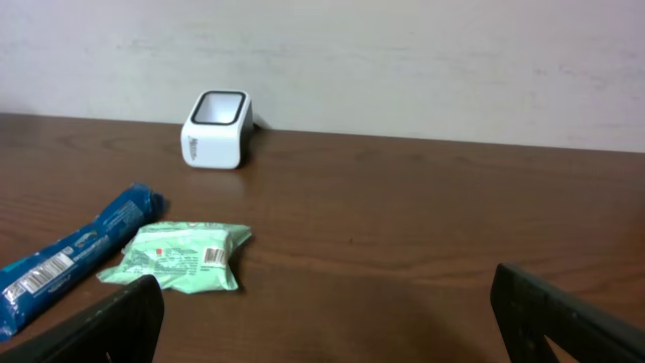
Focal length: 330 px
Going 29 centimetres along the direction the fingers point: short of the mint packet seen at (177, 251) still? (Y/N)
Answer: N
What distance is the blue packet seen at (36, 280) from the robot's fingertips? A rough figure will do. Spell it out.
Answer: thirty centimetres
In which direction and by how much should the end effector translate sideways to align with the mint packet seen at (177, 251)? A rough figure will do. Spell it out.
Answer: left by thirteen centimetres
